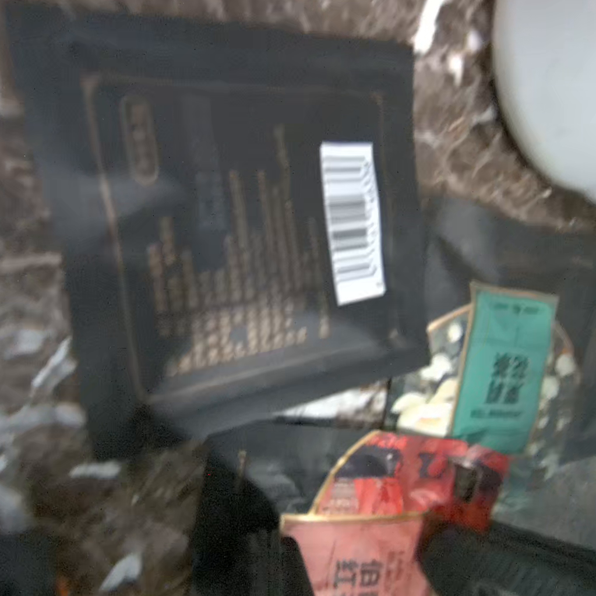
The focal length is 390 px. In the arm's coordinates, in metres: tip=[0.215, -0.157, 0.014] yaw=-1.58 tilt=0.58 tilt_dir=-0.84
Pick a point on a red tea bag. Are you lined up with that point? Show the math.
Red tea bag: pixel (373, 592)
Going straight down, the gripper lands at: (270, 548)
Gap right in the image: about 0.024 m
Gap up in the image: about -0.012 m
Image right, in the arm's axes = (cos(yaw), sin(yaw)) = (cos(-1.58), sin(-1.58)) = (-0.009, -1.000)
Image up, in the arm's axes = (-sin(yaw), cos(yaw)) = (1.000, -0.009)
Move = gap right * image right + gap up * image up = 0.024 * (-0.009, -1.000) + (-0.012) * (1.000, -0.009) = (-0.012, -0.024) m
Target = tip + move = (0.215, -0.157) + (-0.012, -0.024) = (0.203, -0.181) m
Distance to move = sqrt((-0.012)^2 + (-0.024)^2) = 0.027 m
Lined up (within 0.02 m)? 0.027 >= 0.02, so no
